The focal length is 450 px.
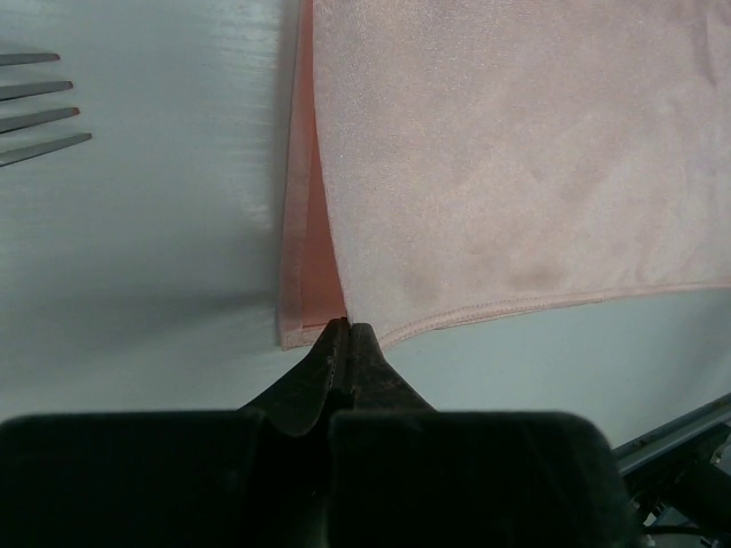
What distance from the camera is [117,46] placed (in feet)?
0.364

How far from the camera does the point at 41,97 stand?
107mm

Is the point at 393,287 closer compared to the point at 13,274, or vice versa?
the point at 13,274

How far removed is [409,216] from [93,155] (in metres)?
0.108

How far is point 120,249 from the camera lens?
0.129 meters

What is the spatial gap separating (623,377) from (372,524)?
0.360 m

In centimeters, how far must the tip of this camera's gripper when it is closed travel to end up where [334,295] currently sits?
2.8

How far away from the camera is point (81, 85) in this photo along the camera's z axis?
110mm

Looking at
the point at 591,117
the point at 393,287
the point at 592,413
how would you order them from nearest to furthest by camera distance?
the point at 393,287 → the point at 591,117 → the point at 592,413

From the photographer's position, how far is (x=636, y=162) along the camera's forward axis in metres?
0.240

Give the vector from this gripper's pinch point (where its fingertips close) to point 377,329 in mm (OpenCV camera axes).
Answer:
(10, 5, 42)

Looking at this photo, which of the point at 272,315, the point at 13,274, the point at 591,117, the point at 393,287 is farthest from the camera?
the point at 591,117

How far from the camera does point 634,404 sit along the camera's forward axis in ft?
1.189

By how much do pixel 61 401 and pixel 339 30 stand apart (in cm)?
14.3

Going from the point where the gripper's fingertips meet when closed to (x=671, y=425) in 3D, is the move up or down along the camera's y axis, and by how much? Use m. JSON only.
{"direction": "down", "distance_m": 0.124}

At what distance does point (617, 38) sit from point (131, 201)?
0.696 ft

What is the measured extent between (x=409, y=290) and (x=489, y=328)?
0.061m

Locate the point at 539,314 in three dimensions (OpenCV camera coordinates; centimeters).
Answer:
(9.4, 1.9, 24.5)

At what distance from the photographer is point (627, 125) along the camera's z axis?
22.6 cm

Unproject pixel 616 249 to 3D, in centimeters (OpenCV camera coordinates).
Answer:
(14.4, -1.8, 25.7)

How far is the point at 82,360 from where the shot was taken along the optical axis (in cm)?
13.5

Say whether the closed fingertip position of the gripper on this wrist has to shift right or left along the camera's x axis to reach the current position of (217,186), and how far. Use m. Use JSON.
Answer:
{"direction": "left", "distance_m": 0.040}

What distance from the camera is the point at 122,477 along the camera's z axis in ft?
0.102

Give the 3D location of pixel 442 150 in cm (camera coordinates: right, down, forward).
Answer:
(2.9, -5.1, 17.6)

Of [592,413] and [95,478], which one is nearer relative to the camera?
[95,478]

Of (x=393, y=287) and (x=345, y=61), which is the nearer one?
(x=345, y=61)

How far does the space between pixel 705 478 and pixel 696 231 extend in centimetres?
30.4
